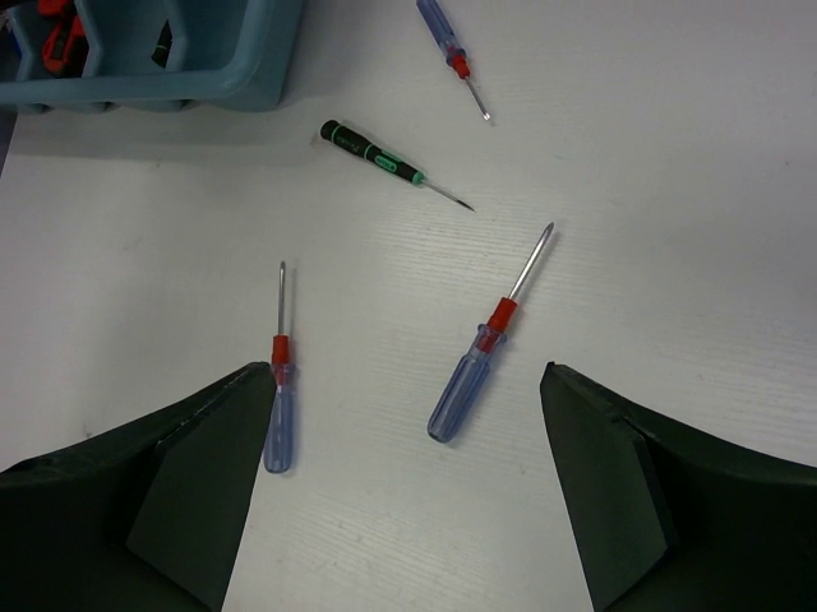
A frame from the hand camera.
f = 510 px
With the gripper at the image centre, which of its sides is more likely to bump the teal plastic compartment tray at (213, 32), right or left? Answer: Left
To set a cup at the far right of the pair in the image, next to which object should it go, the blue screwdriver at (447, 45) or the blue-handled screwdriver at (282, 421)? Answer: The blue screwdriver
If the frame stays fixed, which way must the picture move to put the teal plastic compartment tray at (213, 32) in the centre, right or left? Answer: Right
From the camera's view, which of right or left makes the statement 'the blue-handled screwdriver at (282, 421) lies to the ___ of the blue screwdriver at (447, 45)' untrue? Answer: Right
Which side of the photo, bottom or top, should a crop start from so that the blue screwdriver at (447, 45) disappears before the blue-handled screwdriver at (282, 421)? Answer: Top
